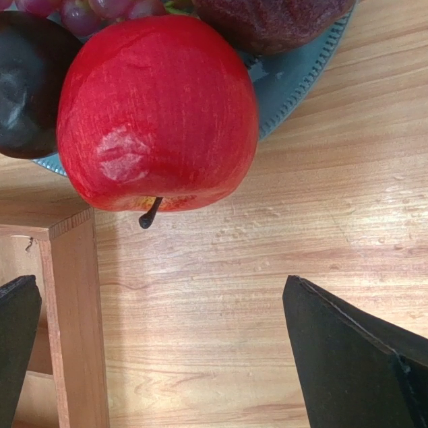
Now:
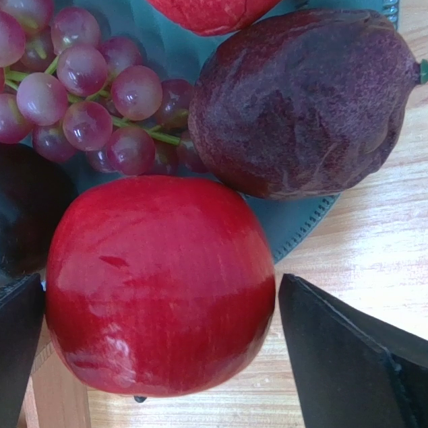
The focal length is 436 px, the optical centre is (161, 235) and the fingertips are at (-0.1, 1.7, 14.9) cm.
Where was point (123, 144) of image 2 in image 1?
[139, 9]
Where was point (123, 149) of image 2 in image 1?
[138, 14]
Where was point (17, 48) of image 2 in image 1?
out of view
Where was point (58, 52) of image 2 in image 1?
out of view
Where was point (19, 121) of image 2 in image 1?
out of view
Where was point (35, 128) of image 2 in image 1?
out of view
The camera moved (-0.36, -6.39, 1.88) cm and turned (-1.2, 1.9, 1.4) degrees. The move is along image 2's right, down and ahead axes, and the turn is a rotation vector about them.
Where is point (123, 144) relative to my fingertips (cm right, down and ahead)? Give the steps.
Match in image 1: (139, 9)
Lens distortion: small
Without the rotation = (139, 9) rotated by (1.2, -1.9, -1.4) degrees = (118, -2)
Disparity in y = -2 - 144 = -146 px
Pixels from centre = -2 - 235 = -237 px
Depth = (focal length * move down - pixels from centre * move ahead) / disparity = (436 * (-6.39) - (-237) * 1.88) / (-146) = (-2786.04 - (-445.56)) / (-146) = -2340.48 / (-146) = 16.0 cm
Right of the camera = (x - centre x) * depth / focal length = (123 - 161) * 16.0 / 436 = -1.4 cm
Down from the camera = (y - centre y) * depth / focal length = (144 - 235) * 16.0 / 436 = -3.3 cm
Offset = (right, down, depth) - fingertips = (-1.4, -3.3, 16.0) - (-0.1, 1.7, 14.9) = (-1.3, -5.0, 1.1) cm
Between the fingers? no
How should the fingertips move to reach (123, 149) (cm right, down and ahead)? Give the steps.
Match in image 1: (138, 14)
Lens distortion: small
Without the rotation = (138, 14) rotated by (1.2, -1.9, -1.4) degrees = (118, 3)
Disparity in y = 3 - 149 = -146 px
Pixels from centre = 3 - 235 = -232 px
Depth = (focal length * move down - pixels from centre * move ahead) / disparity = (436 * (-6.39) - (-232) * 1.88) / (-146) = (-2786.04 - (-436.16)) / (-146) = -2349.88 / (-146) = 16.1 cm
Right of the camera = (x - centre x) * depth / focal length = (123 - 161) * 16.1 / 436 = -1.4 cm
Down from the camera = (y - centre y) * depth / focal length = (149 - 235) * 16.1 / 436 = -3.2 cm
Offset = (right, down, depth) - fingertips = (-1.4, -3.2, 16.1) - (-0.1, 1.7, 14.9) = (-1.3, -4.9, 1.2) cm
Between the fingers? no
